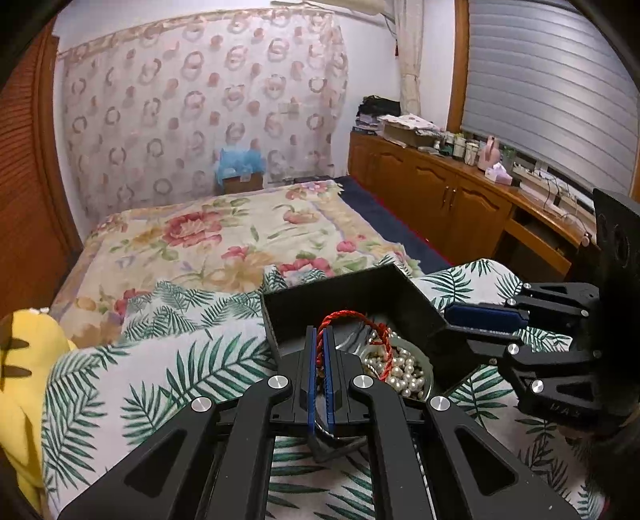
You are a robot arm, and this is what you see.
distance from camera to pixel (177,112) (m) ... 1.3
depth of pixel (426,199) (m) ... 1.4
pixel (522,343) depth from viewpoint (m) ... 0.1
range to pixel (393,170) (m) ... 1.6
pixel (393,170)–pixel (177,112) distance (m) ... 1.6
nearer item, pixel (517,304) vs pixel (369,315) ... pixel (517,304)
d(pixel (522,343), pixel (338,164)) (m) ... 2.2
